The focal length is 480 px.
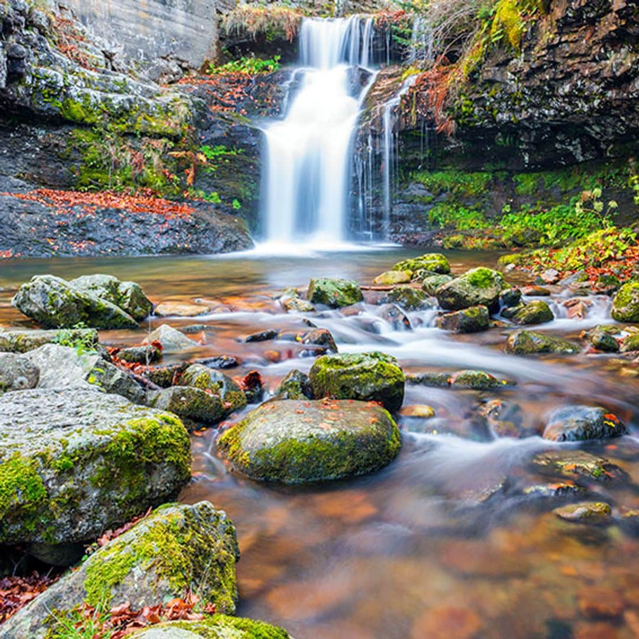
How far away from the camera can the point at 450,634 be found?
1.83m

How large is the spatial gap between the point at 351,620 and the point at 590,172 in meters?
15.5

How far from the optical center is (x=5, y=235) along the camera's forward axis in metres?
11.7

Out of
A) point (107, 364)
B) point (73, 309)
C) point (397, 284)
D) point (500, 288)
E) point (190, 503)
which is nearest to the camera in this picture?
point (190, 503)

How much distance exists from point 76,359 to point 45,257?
10.1m

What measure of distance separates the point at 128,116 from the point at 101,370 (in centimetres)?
1359

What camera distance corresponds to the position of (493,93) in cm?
1235

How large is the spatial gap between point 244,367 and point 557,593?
10.3 feet

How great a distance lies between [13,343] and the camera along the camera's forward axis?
397 cm

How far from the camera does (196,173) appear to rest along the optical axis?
50.4 feet

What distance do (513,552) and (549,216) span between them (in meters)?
14.1

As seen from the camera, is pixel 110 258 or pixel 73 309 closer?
pixel 73 309

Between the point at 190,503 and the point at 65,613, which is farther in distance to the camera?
the point at 190,503

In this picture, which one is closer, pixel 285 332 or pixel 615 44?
pixel 285 332

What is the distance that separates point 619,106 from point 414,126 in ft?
19.7

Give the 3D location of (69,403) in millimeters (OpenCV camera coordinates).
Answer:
(-1218, 408, 2359)

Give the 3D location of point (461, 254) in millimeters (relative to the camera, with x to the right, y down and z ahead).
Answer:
(3945, -1804, 13477)

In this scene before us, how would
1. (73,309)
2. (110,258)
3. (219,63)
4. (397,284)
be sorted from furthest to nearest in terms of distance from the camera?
(219,63) → (110,258) → (397,284) → (73,309)

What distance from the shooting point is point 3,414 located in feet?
7.32

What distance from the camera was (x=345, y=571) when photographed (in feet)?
7.14

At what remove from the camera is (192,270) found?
1060 centimetres

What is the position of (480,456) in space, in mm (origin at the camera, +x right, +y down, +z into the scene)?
(1077, 915, 3234)

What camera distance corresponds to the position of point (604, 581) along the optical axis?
6.77 ft
